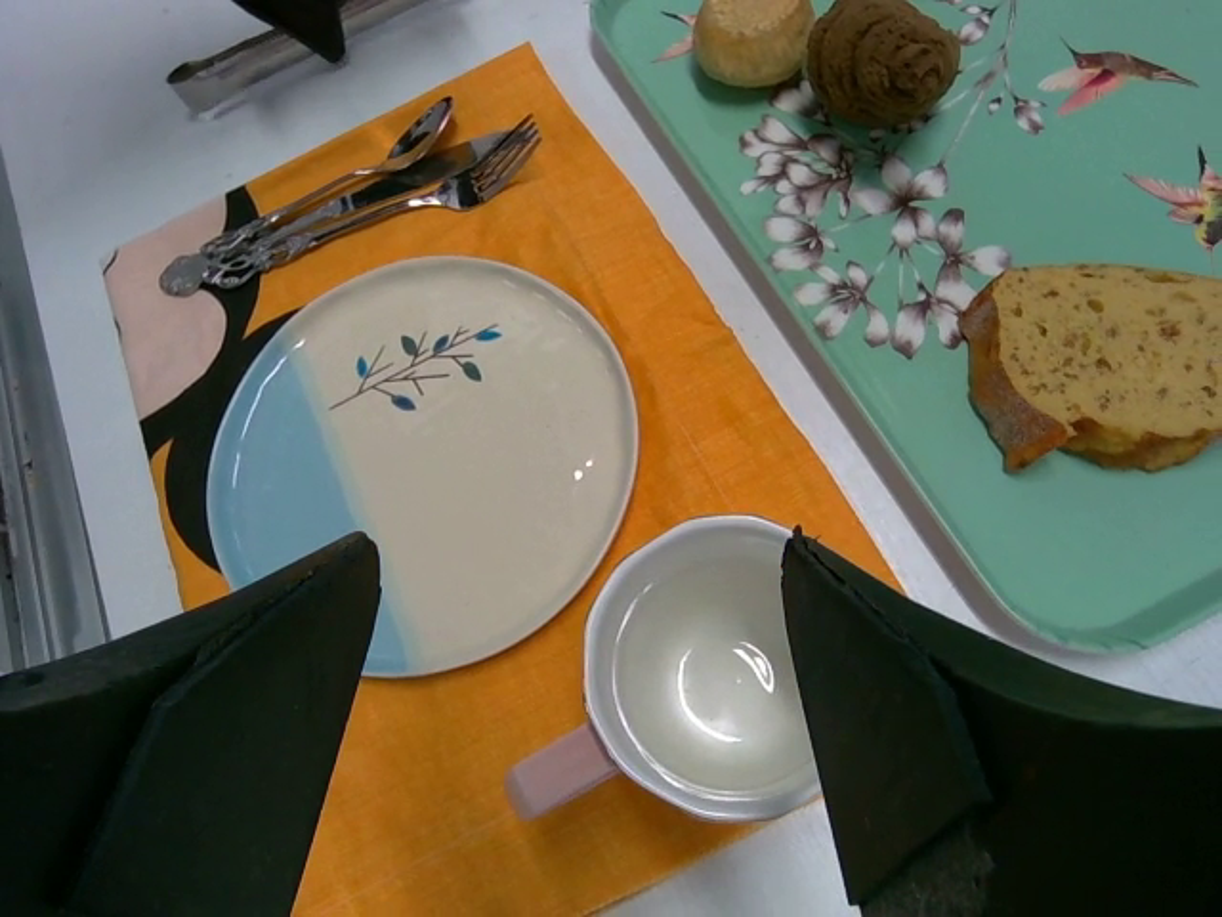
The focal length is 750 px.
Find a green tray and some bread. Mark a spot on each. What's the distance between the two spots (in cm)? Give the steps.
Green tray: at (1100, 558), depth ≈ 30.5 cm
Bread: at (1093, 358), depth ≈ 30.9 cm
Gap in the image plane ≈ 8.3 cm
Depth gap = 30.9 − 30.5 = 0.4 cm
Straight-line distance = √(gap in the image plane² + depth gap²) = √(8.3² + 0.4²) = 8.3 cm
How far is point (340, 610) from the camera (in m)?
0.127
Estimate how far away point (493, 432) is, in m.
0.355
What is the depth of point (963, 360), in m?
0.342
